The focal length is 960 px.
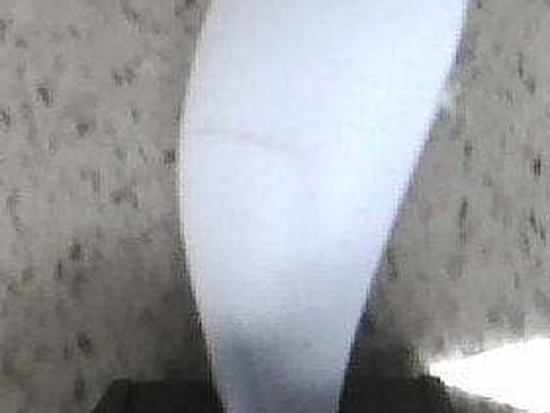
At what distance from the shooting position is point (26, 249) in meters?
0.134

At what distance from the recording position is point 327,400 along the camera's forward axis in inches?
4.26

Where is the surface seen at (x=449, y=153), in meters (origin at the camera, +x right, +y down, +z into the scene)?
(0.025, -0.008, 0.140)

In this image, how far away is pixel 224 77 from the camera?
0.113 meters

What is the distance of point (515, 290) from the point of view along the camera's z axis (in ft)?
0.462

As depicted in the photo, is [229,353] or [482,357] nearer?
[229,353]

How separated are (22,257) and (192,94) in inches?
1.40

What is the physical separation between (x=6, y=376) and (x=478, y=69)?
80mm

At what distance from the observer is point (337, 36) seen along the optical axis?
0.348 feet

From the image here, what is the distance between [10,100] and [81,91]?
0.40 inches

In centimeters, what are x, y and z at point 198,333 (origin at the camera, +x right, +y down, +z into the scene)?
(-1.1, 1.8, 13.6)

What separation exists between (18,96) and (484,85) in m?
0.066

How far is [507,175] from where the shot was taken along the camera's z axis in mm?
141

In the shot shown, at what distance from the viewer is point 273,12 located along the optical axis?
11.0cm

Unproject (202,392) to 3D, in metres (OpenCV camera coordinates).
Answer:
(-0.008, 0.020, 0.106)

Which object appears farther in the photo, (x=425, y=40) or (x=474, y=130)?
(x=474, y=130)

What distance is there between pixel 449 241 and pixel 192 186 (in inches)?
1.70

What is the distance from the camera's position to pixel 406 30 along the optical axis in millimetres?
107

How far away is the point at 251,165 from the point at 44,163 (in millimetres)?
38

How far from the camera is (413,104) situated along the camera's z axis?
10.8 centimetres
